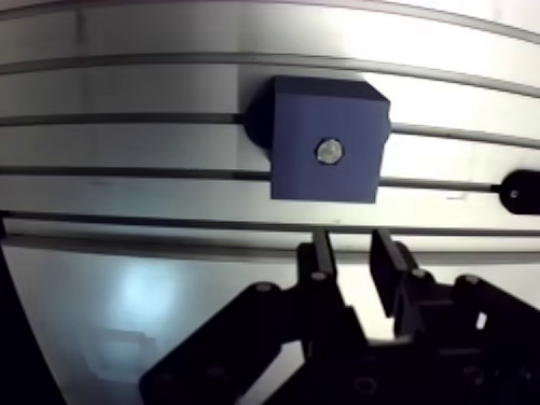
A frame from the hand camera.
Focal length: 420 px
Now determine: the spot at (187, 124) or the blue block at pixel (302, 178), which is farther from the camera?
The spot at (187, 124)

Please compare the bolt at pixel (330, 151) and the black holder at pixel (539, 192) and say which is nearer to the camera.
The bolt

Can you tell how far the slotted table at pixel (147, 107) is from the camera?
12.7 inches

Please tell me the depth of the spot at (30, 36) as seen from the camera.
11.4 inches

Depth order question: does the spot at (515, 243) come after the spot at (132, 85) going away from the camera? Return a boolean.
True

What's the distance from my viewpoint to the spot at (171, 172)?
14.0 inches

